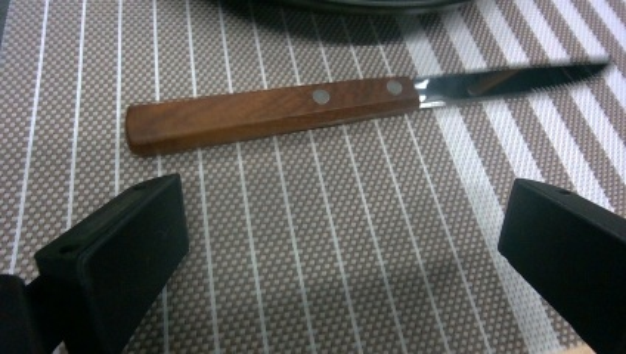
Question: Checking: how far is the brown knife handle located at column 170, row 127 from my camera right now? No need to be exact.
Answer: roughly 10 cm

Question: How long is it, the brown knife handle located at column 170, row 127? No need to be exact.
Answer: roughly 10 cm

